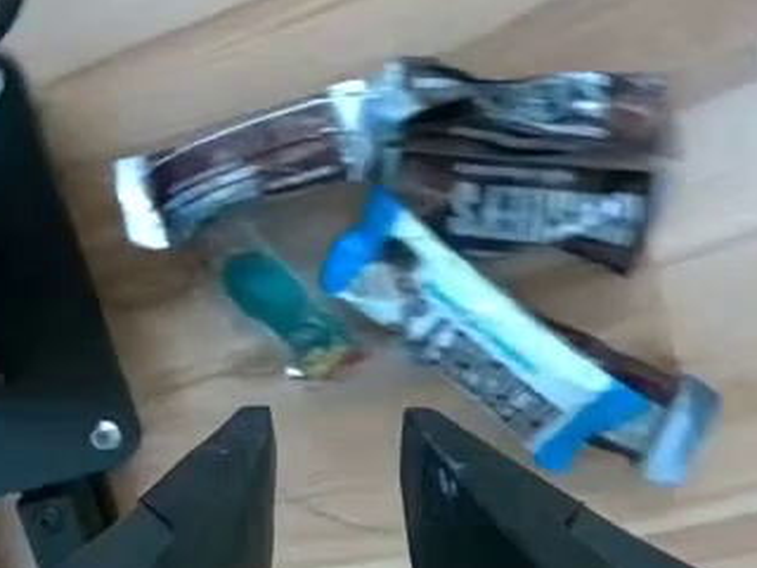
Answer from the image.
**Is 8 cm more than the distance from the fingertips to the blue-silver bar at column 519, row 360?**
No

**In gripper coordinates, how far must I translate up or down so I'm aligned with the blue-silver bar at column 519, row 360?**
2.6 cm down

